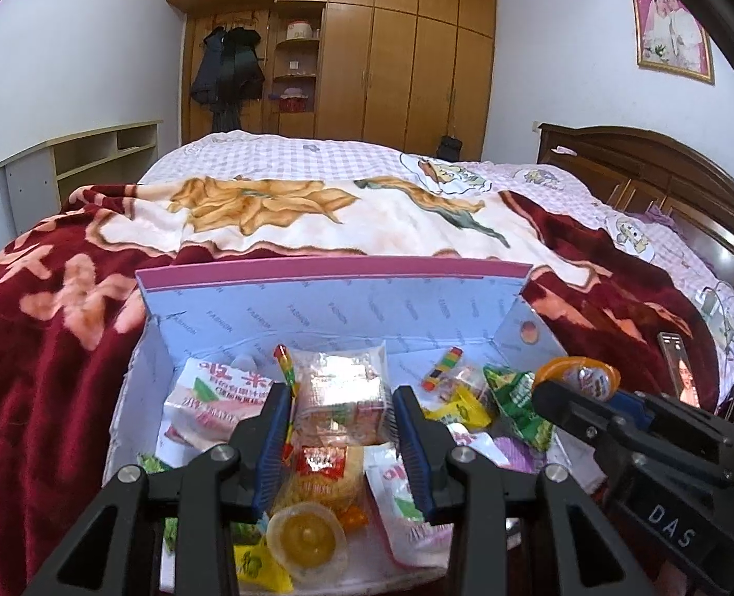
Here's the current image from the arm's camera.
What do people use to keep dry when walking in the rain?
An umbrella

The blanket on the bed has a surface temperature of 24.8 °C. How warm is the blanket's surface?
24.8 °C

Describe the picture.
A black gripper holds a clear packaged item over an open box of assorted snacks, in front of a bed with a red floral blanket in a bedroom with wooden wardrobes.

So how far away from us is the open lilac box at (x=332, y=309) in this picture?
21.0 cm

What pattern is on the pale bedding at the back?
A checked pattern

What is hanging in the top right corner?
A framed picture

